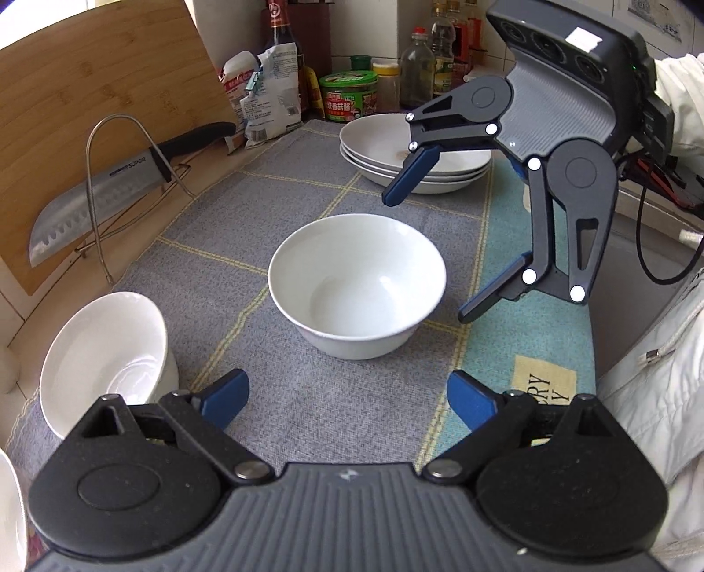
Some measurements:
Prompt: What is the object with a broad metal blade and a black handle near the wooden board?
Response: It is a kitchen knife.

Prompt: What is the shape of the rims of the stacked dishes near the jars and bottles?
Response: Round

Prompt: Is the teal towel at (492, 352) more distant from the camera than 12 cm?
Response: Yes

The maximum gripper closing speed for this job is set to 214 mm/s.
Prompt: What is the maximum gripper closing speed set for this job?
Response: The maximum gripper closing speed is set to 214 mm/s.

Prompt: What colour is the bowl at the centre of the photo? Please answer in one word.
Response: White

